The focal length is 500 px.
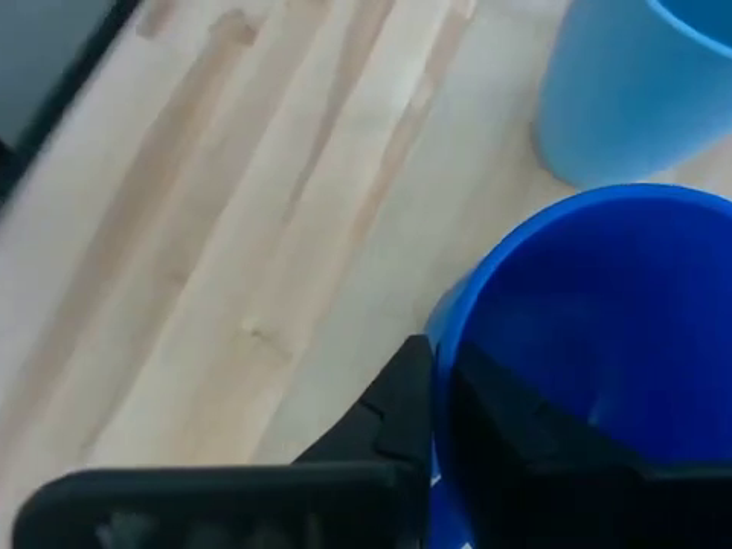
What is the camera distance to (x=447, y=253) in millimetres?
208

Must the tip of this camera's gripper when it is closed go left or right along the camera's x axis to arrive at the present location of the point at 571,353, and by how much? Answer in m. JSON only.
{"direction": "right", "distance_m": 0.049}

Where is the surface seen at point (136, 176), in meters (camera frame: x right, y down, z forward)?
(-0.167, -0.072, 0.375)

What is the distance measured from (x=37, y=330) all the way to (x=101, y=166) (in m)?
0.123

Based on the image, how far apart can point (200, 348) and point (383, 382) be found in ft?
0.944

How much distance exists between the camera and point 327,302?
0.350 meters

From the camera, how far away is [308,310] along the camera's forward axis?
1.146ft

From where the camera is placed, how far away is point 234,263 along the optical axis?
35.8cm

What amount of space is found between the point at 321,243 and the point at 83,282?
0.164 meters

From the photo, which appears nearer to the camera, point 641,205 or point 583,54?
point 641,205

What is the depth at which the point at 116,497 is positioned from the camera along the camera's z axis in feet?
0.116

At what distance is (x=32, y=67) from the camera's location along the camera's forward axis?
15.63 inches

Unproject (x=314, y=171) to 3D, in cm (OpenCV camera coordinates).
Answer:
(-3.8, -7.7, 37.6)

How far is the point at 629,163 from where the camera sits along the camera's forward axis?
183mm

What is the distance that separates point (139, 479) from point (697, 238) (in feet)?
0.404

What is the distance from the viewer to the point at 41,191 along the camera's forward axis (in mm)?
371

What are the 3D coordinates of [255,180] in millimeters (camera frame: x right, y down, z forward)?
(-81, -69, 374)

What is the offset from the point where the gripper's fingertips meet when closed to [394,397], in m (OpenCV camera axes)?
(-0.014, 0.000, -0.033)

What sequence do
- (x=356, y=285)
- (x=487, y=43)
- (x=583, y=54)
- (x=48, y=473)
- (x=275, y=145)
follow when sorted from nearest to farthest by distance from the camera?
(x=583, y=54) < (x=356, y=285) < (x=487, y=43) < (x=48, y=473) < (x=275, y=145)

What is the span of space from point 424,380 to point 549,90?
15.5cm

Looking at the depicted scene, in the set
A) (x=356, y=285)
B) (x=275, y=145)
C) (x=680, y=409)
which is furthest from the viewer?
(x=275, y=145)

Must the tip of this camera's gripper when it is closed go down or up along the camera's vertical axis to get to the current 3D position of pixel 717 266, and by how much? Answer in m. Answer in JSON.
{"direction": "up", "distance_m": 0.021}

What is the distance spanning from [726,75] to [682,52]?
1.4 centimetres

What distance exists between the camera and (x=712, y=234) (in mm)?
108

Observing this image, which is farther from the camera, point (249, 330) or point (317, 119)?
point (317, 119)

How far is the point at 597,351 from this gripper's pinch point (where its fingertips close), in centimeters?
7.5

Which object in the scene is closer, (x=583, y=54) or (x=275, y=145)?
(x=583, y=54)
